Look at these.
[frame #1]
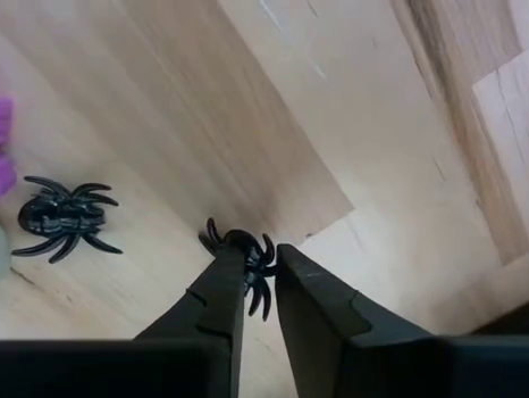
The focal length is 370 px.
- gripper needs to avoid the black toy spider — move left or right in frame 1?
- right
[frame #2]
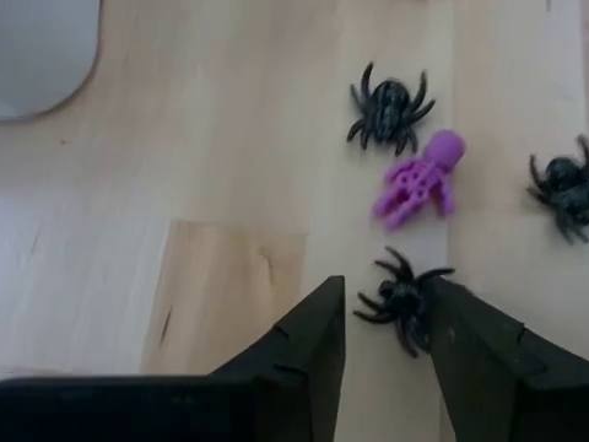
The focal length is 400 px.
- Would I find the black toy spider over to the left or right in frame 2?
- right
